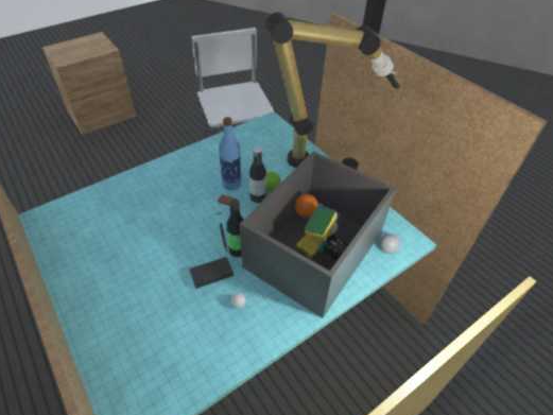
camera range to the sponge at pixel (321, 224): 125cm
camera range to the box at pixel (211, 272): 131cm
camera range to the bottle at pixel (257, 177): 145cm
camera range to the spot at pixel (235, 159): 148cm
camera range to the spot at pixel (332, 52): 188cm
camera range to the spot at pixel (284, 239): 143cm
